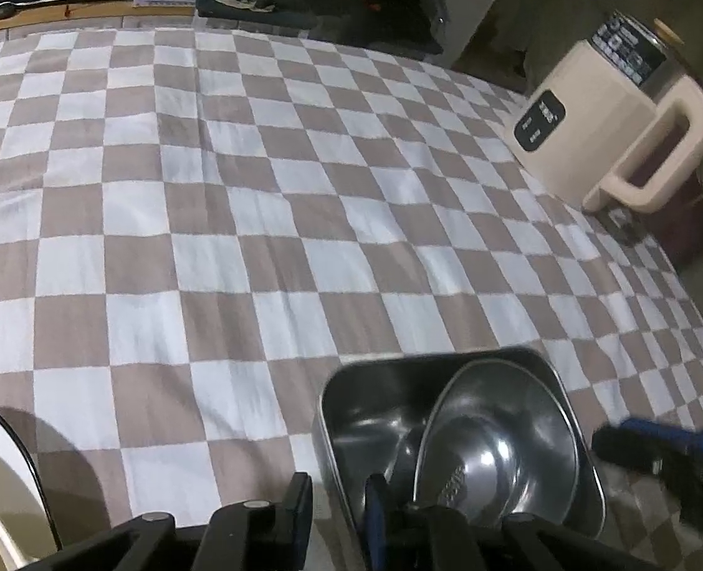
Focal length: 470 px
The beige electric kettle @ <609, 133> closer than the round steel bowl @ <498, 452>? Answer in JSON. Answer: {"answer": false}
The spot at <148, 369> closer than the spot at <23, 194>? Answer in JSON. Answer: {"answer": true}
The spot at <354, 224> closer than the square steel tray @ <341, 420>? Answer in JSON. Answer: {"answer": false}
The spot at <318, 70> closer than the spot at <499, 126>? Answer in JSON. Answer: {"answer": true}
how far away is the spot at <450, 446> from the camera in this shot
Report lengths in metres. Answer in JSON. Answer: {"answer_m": 0.202}
